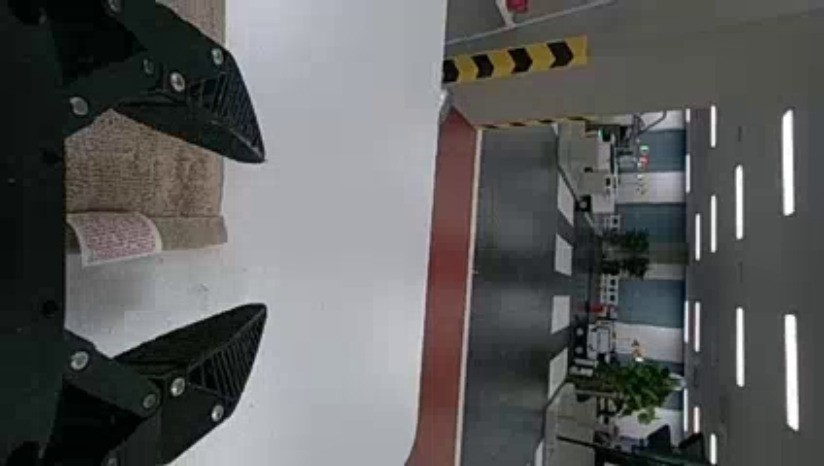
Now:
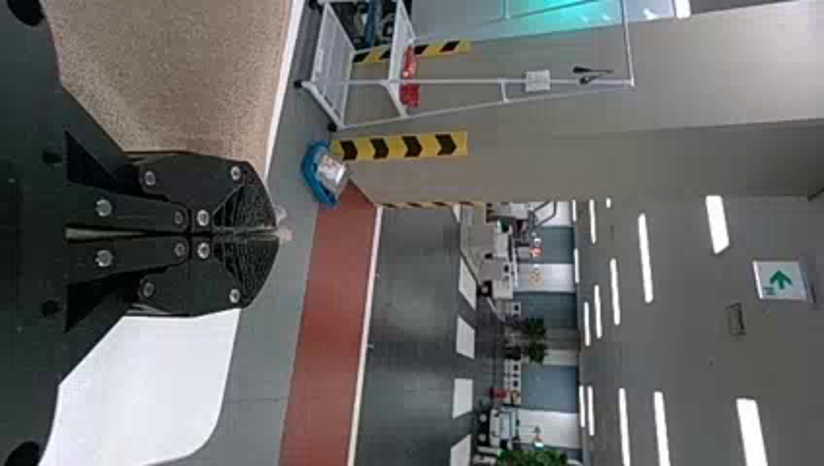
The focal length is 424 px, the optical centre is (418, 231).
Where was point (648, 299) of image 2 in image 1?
[786, 212]
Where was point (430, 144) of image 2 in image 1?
[541, 56]
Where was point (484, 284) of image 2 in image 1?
[583, 199]
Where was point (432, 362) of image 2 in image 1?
[530, 279]
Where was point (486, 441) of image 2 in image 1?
[583, 354]
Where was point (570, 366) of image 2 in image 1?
[675, 280]
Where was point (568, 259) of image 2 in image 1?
[678, 166]
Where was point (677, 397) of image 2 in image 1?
[812, 319]
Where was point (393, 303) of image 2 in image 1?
[494, 224]
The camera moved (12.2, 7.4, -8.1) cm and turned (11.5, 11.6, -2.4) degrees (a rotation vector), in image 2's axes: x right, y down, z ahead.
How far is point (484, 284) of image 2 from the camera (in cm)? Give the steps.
Match in image 1: (583, 199)
Lens distortion: small
Corrected for the turn = (583, 199) rotated by (-11.5, -11.6, 2.4) degrees = (490, 289)
Shift in x = 490 - 484 = 6 px, too small to triangulate
Estimated depth ~ 895.8 cm
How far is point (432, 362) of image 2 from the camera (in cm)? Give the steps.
Match in image 1: (530, 279)
Lens distortion: small
Corrected for the turn = (530, 279) rotated by (-11.5, -11.6, 2.4) degrees = (440, 369)
Shift in x = 440 - 432 = 8 px, too small to triangulate
Estimated depth ~ 489.2 cm
